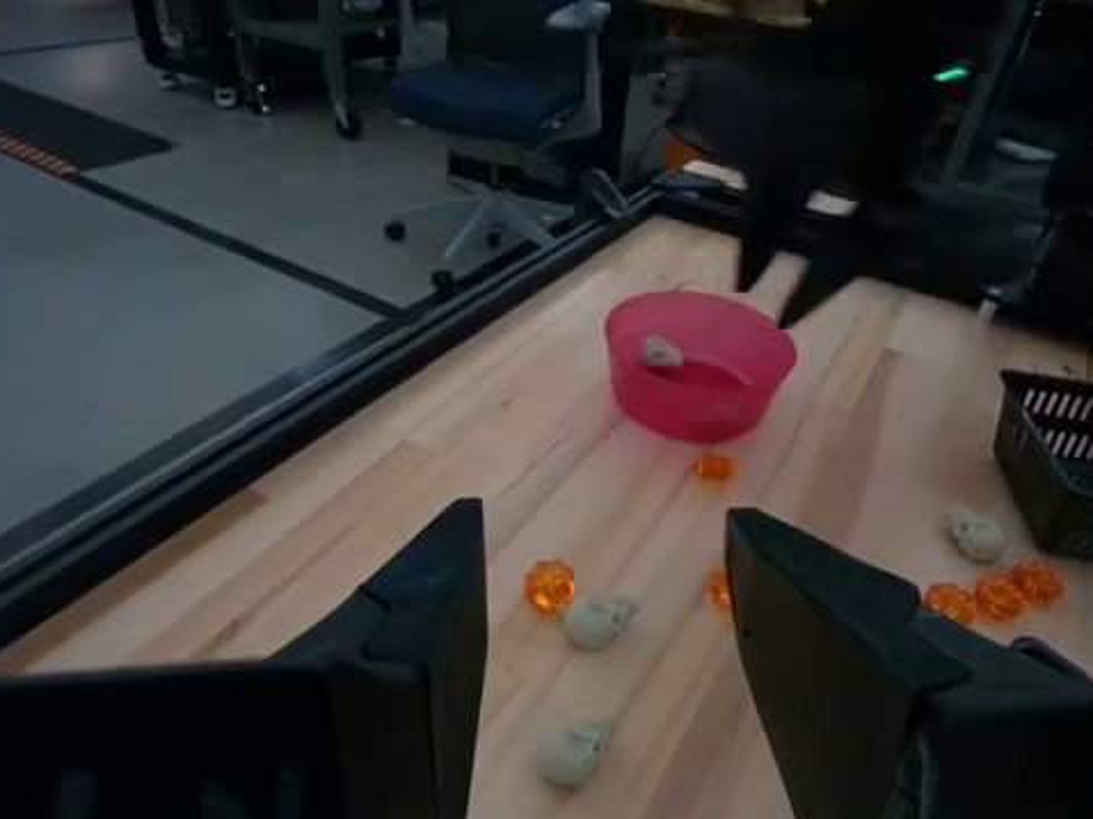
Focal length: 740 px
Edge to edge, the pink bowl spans 0.11 meters.
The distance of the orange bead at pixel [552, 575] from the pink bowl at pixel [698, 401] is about 0.14 meters.
